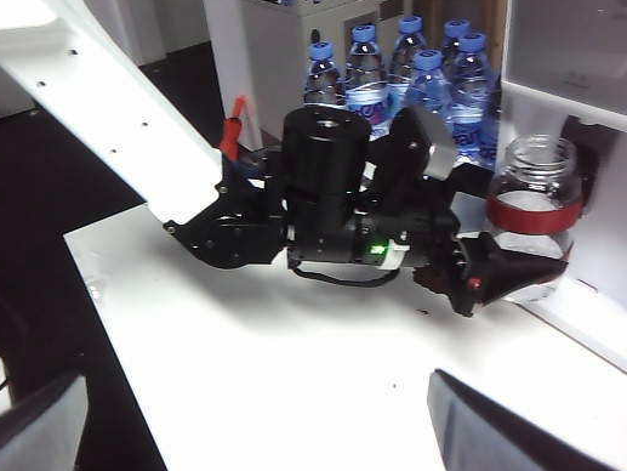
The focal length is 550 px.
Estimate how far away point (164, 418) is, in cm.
50.7
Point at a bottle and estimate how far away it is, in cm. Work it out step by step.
Position in the image: (366, 77)
Edges: (346, 83), (386, 81)
Apparent size = √((386 - 346)² + (83 - 81)²) = 40 px
Actual size ≈ 6.5 cm
Distance from the camera = focal length × actual size / apparent size = 550 × 6.5 / 40 = 89.4 cm
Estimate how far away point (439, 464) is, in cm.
43.1
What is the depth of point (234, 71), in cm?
246.9
